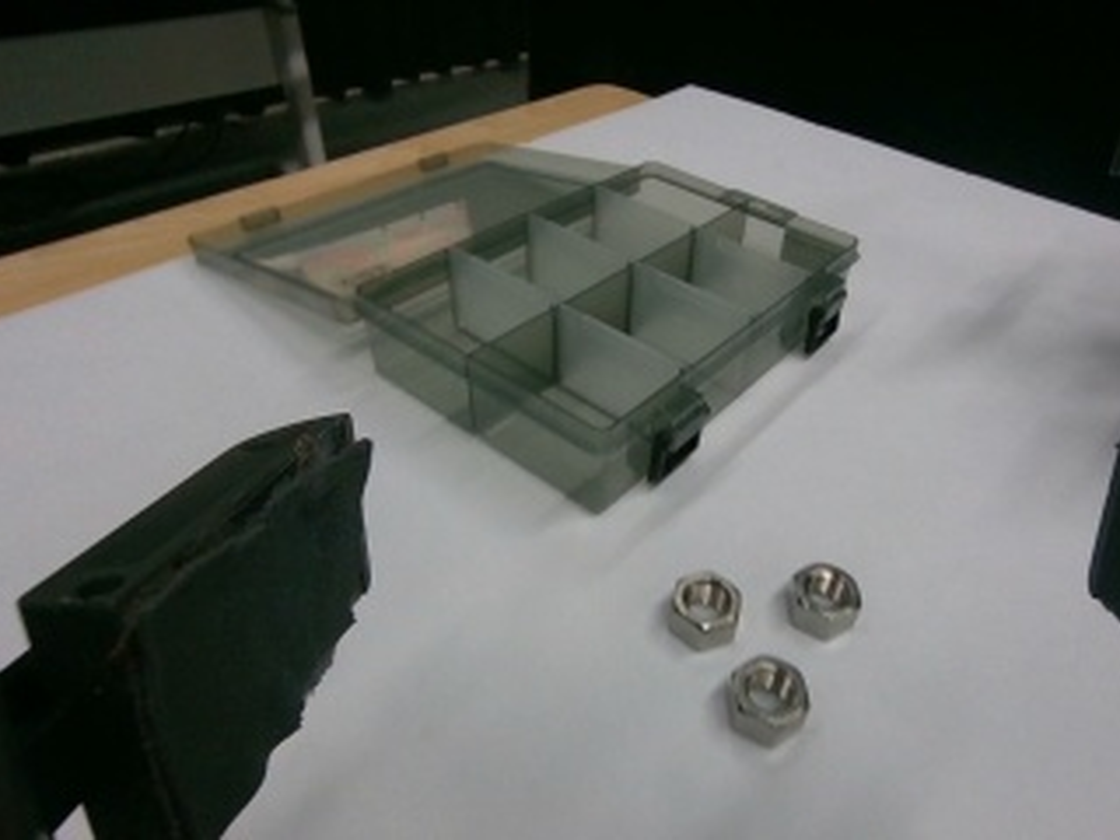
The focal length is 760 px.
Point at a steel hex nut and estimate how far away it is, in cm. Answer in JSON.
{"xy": [768, 705], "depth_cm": 21.7}
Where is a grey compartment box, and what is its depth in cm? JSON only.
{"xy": [589, 323], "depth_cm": 29.5}
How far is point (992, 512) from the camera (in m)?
0.29
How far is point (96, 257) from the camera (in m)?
0.41
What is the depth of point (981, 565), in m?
0.27
